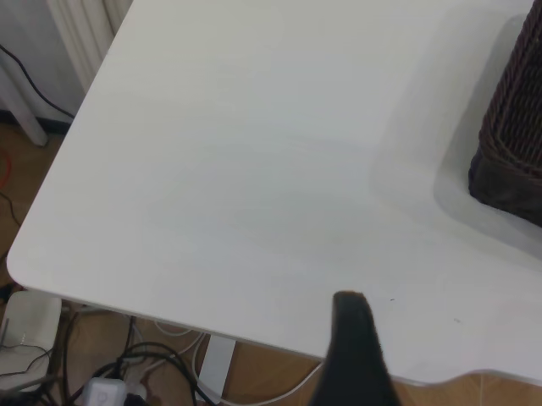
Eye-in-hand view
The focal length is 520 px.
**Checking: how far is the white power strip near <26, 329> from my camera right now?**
Estimated at 110.9 cm.

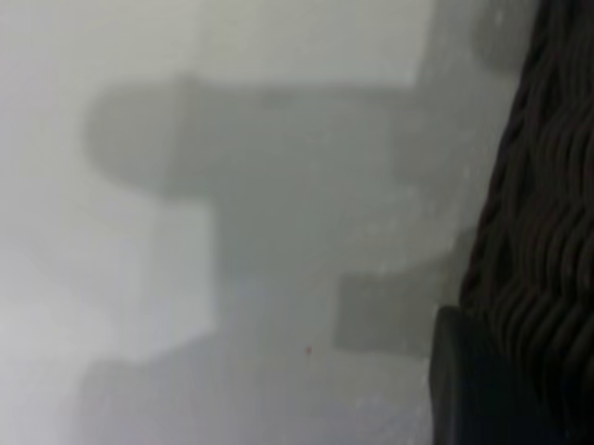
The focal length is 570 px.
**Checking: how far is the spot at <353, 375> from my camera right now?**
Estimated at 17.1 cm.

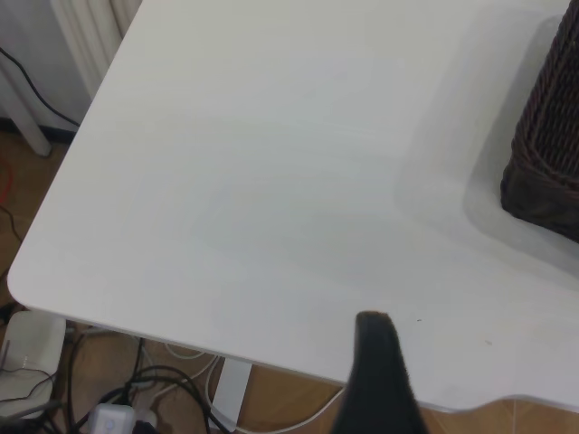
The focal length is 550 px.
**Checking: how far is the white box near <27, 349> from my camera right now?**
Estimated at 111.2 cm.

